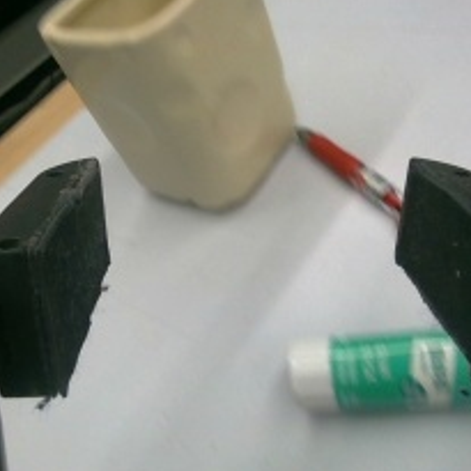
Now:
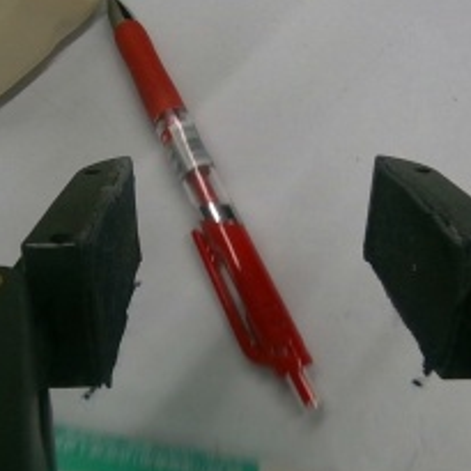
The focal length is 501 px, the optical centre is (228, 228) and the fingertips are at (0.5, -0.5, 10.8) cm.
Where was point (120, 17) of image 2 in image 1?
[307, 136]
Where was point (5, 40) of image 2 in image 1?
[254, 153]
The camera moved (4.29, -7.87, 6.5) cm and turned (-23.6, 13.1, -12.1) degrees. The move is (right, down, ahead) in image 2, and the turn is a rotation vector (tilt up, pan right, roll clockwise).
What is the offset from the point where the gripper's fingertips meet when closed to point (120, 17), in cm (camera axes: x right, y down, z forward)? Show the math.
Match in image 1: (307, 136)
Lens distortion: small
Without the rotation = (307, 136) rotated by (23.6, -13.1, 12.1) degrees = (239, -95)
Parallax in x = 239 - 120 = 119 px
Pixels from centre = 239 - 228 = 11 px
Depth = (focal length * move right - pixels from centre * move ahead) / parallax = (501 * 4.29 - 11 * 6.5) / 119 = (2149.29 - 71.5) / 119 = 2077.79 / 119 = 17.5 cm
Right of the camera = (x - centre x) * depth / focal length = (120 - 228) * 17.5 / 501 = -3.8 cm
Down from the camera = (y - centre y) * depth / focal length = (17 - 228) * 17.5 / 501 = -7.4 cm
Offset = (right, down, depth) - fingertips = (-3.8, -7.4, 17.5) - (0.5, -0.5, 10.8) = (-4.3, -6.9, 6.7) cm
If I closed now, would that point be between the fingertips? no
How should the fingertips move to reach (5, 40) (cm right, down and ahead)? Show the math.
Match in image 1: (254, 153)
Lens distortion: small
Without the rotation = (254, 153) rotated by (23.6, -13.1, 12.1) degrees = (175, -92)
Parallax in x = 175 - 5 = 170 px
Pixels from centre = 175 - 228 = -53 px
Depth = (focal length * move right - pixels from centre * move ahead) / parallax = (501 * 4.29 - (-53) * 6.5) / 170 = (2149.29 - (-344.5)) / 170 = 2493.79 / 170 = 14.7 cm
Right of the camera = (x - centre x) * depth / focal length = (5 - 228) * 14.7 / 501 = -6.5 cm
Down from the camera = (y - centre y) * depth / focal length = (40 - 228) * 14.7 / 501 = -5.5 cm
Offset = (right, down, depth) - fingertips = (-6.5, -5.5, 14.7) - (0.5, -0.5, 10.8) = (-7.0, -5.0, 3.9) cm
If I closed now, would that point be between the fingertips? no
